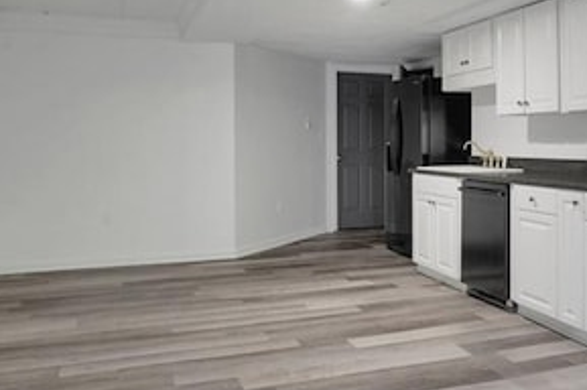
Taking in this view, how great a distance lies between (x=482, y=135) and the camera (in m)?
5.89

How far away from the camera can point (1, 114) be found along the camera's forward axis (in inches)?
249

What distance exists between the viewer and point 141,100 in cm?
658

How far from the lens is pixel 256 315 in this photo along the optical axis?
4.66 m

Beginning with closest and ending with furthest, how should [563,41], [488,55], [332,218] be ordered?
[563,41] → [488,55] → [332,218]

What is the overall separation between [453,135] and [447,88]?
0.55 meters

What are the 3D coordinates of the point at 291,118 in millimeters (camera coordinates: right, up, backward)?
(1, 906, -7873)

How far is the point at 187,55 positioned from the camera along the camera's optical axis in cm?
662

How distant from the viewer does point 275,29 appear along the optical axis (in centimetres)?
593

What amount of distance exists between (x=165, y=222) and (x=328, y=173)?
8.46 feet

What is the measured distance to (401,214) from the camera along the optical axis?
6.68 meters

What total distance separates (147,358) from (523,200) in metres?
2.42

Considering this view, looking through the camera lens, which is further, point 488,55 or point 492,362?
point 488,55

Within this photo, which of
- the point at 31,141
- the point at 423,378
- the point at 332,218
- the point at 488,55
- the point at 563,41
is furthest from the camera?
the point at 332,218

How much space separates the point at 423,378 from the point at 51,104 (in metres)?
4.51

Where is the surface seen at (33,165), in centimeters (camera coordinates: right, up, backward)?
(-227, 29, -643)

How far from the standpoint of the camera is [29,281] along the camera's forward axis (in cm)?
607

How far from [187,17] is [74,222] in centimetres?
221

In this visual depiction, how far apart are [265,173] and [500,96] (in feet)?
10.3

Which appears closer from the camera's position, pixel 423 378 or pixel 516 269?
pixel 423 378

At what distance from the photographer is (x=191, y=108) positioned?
21.9 feet

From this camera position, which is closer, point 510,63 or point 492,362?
point 492,362

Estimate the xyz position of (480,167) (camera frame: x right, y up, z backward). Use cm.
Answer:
(167, 24, -576)
